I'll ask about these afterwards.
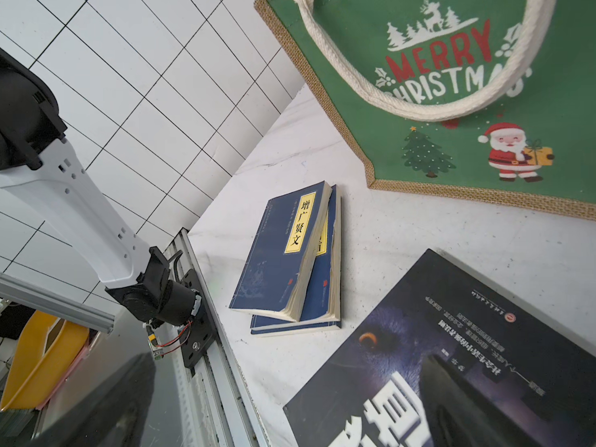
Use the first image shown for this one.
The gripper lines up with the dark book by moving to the right.
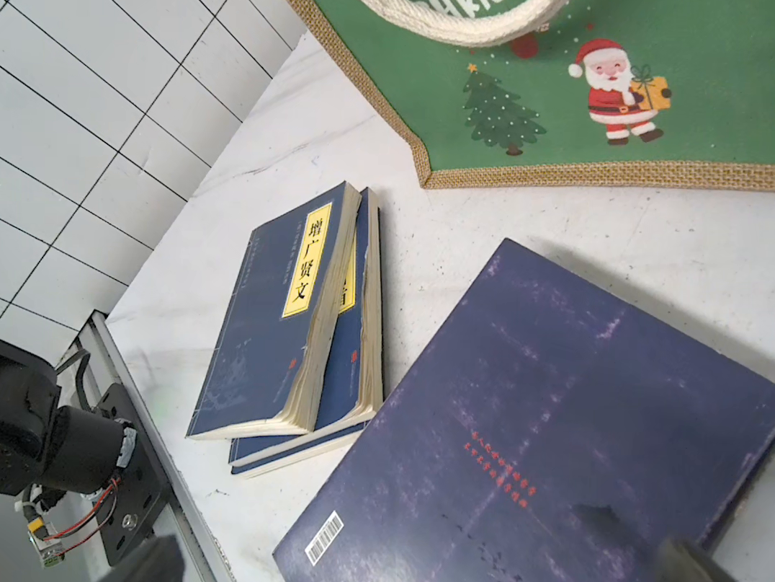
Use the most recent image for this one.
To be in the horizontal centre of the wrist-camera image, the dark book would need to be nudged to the right.
